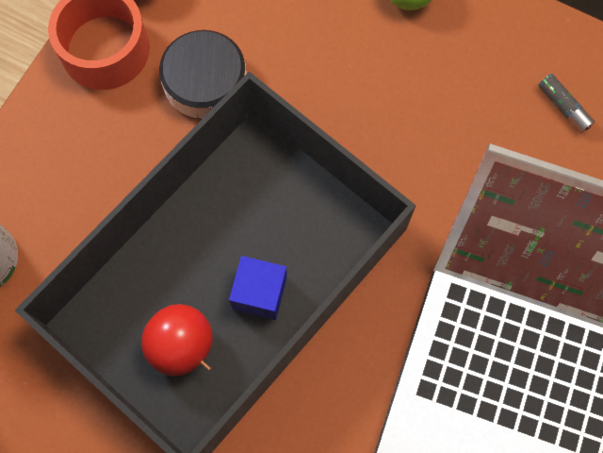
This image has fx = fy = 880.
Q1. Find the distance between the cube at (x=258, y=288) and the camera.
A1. Depth: 79.2 cm.

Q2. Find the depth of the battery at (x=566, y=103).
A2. Close to 87.6 cm.

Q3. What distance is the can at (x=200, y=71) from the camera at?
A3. It's 86.6 cm away.

